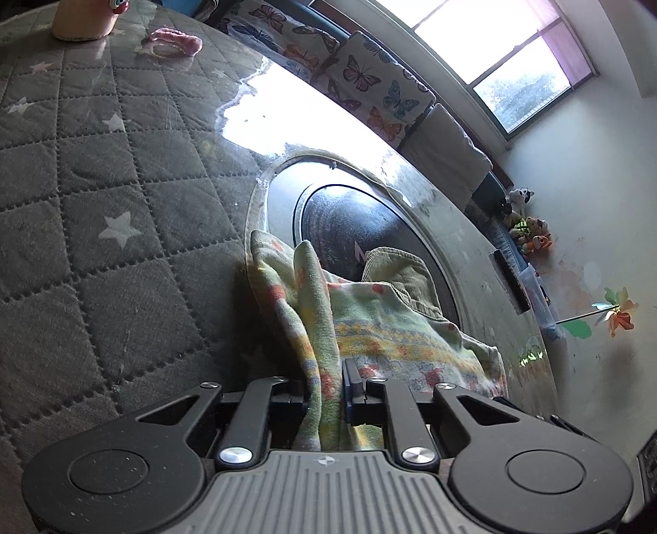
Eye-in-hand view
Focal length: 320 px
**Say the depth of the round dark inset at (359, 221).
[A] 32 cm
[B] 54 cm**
A

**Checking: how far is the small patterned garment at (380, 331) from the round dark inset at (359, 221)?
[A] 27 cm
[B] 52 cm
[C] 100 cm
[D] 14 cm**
D

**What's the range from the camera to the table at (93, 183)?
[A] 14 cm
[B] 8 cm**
A

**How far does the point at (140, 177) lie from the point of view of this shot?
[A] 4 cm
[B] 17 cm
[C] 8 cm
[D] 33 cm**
B

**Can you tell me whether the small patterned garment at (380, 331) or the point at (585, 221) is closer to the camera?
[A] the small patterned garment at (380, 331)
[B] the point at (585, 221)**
A

